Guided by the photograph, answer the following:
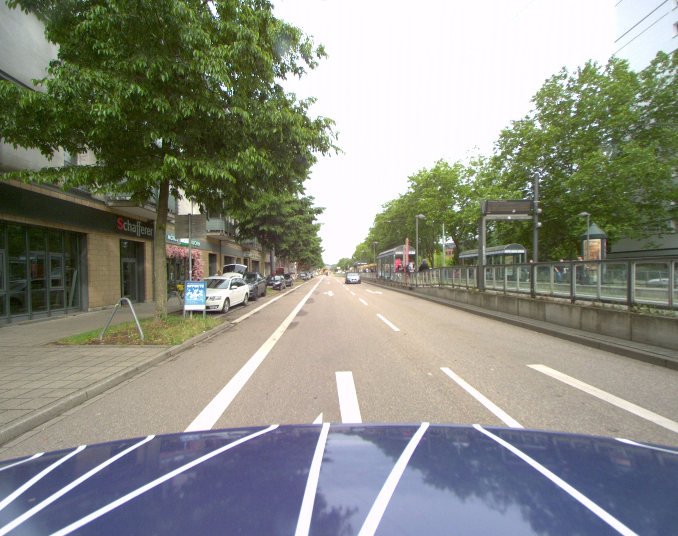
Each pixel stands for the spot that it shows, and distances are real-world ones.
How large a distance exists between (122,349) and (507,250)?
26499 mm

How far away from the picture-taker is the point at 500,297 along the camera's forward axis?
9303 millimetres

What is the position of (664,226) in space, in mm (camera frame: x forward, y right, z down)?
(27912, 29287, -3704)

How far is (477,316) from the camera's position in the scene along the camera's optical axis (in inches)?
375

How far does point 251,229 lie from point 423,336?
1953cm

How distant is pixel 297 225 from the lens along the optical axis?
2192cm

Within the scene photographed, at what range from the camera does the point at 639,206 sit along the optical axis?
29907 mm

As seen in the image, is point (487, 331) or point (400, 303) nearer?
point (487, 331)

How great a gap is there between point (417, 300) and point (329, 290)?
35.8 feet

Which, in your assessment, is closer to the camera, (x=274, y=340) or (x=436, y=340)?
(x=436, y=340)

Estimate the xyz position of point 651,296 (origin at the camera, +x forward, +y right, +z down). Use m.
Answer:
(13.26, 13.50, 1.25)

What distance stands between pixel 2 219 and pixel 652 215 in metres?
41.9

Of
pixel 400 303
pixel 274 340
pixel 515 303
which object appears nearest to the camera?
pixel 274 340

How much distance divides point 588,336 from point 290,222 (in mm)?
17756

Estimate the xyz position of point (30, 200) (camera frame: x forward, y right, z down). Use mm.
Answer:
(8358, -9184, -1987)

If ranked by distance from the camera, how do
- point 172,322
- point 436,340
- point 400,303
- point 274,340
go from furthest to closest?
point 400,303 > point 172,322 > point 274,340 > point 436,340

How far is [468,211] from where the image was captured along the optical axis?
37.4m

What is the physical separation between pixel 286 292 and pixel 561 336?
20274 millimetres

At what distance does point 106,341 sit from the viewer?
21.6 ft

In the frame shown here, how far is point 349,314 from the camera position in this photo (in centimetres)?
1144

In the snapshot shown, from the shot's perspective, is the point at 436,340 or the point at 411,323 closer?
the point at 436,340

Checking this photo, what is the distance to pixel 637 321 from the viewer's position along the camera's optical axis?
17.2ft

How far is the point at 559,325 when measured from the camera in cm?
679
